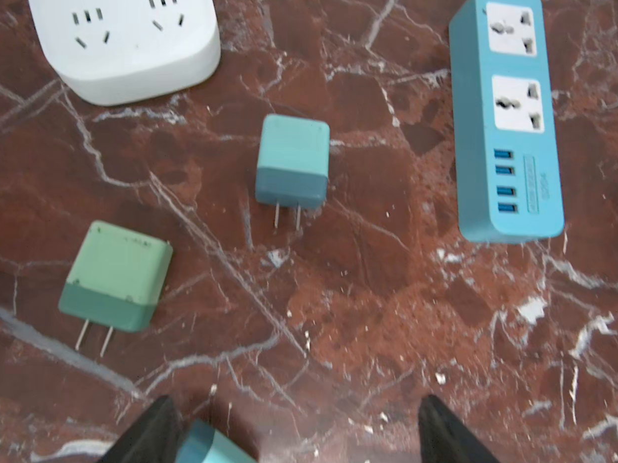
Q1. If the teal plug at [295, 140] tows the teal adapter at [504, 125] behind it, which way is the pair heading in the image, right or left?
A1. Left.

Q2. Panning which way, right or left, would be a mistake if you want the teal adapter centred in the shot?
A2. Left.

